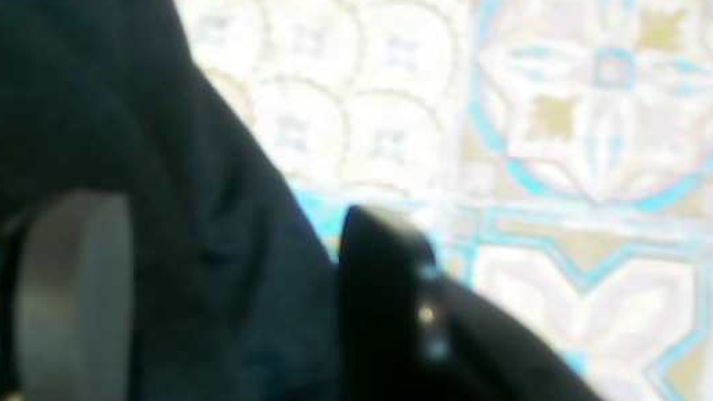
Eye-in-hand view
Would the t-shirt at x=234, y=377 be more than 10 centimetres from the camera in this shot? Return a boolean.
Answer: True
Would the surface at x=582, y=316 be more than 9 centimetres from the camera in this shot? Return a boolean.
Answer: True
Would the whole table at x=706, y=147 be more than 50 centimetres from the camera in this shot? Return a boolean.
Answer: False
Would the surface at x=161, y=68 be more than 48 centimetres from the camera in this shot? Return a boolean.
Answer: False
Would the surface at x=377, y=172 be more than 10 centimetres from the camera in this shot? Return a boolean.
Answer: True
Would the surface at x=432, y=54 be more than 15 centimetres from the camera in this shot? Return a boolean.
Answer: True
